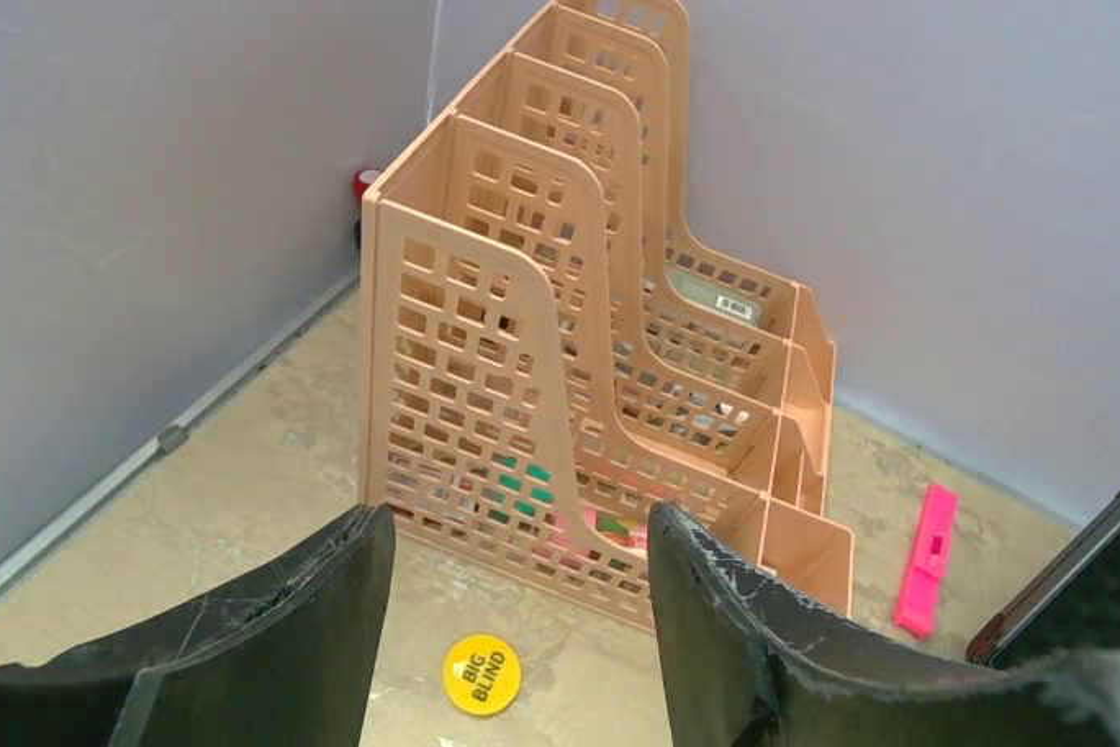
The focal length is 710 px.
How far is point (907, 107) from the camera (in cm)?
51.0
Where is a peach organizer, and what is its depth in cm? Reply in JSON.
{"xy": [537, 413], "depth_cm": 35.8}
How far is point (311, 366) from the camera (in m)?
0.569
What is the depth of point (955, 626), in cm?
55.0
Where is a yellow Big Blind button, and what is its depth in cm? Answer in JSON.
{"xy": [480, 662], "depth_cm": 44.8}
